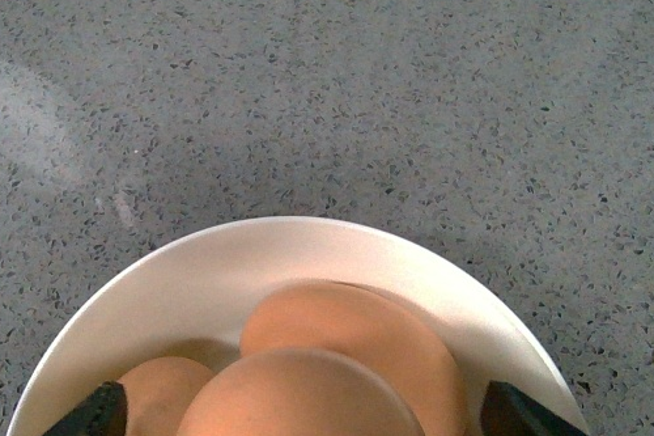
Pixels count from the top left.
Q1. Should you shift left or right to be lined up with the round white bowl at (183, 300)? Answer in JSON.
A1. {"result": "left"}

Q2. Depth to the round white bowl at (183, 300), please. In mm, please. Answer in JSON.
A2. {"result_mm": 127}

